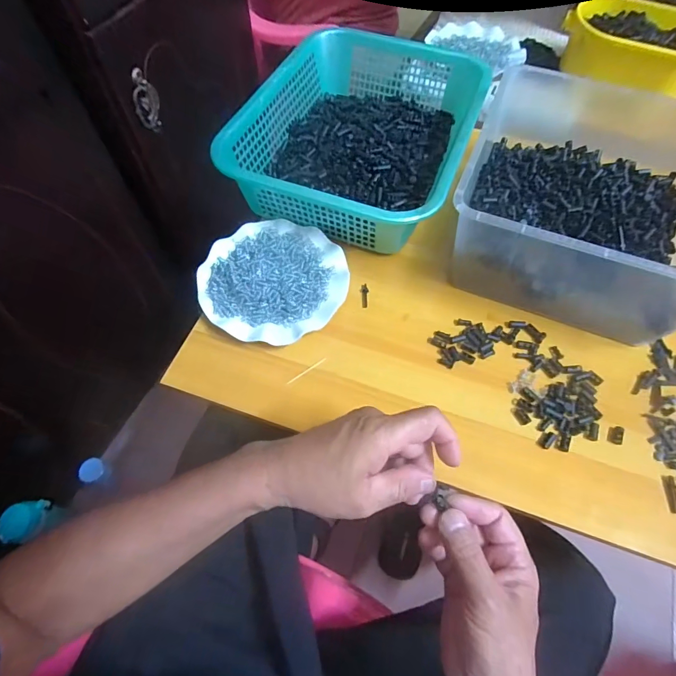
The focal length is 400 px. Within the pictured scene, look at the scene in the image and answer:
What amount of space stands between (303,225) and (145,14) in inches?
14.43

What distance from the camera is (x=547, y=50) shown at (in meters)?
0.765

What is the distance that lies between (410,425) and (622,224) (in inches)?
17.00

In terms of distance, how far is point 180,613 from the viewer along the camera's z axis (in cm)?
39.1

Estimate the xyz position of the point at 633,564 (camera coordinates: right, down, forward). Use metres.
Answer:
(0.607, 0.465, 0.825)

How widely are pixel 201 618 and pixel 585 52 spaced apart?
0.992 metres

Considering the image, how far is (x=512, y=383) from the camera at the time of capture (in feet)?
1.503

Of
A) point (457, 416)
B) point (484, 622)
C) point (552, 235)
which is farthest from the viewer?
point (457, 416)

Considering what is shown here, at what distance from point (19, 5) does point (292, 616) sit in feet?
2.355

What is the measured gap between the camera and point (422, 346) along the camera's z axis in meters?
0.483

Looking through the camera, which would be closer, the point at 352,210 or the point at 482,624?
the point at 482,624

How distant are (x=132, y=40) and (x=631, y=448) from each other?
800mm

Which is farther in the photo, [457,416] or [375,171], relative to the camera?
[375,171]

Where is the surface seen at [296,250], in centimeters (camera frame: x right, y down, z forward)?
(-5.5, -11.5, 53.0)

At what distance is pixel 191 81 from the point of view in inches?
26.68

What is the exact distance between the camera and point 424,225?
0.564 m

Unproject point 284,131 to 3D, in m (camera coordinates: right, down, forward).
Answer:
(-0.084, -0.322, 0.627)

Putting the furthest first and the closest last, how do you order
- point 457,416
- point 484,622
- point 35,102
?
point 35,102
point 457,416
point 484,622

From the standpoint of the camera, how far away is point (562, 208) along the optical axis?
0.524 meters

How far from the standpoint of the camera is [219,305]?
18.90 inches

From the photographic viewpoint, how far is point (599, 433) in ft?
1.410

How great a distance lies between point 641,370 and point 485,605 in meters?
0.358

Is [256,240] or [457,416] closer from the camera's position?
[457,416]
